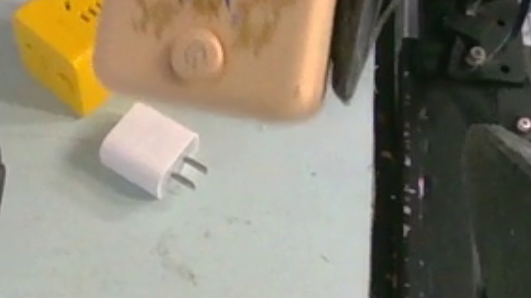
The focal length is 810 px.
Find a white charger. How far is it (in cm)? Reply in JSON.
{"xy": [147, 147], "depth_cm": 46.8}
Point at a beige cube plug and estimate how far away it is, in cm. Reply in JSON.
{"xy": [212, 38], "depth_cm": 19.8}
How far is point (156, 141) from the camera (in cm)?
47.0
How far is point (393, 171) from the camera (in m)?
0.502
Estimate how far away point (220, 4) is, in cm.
20.0
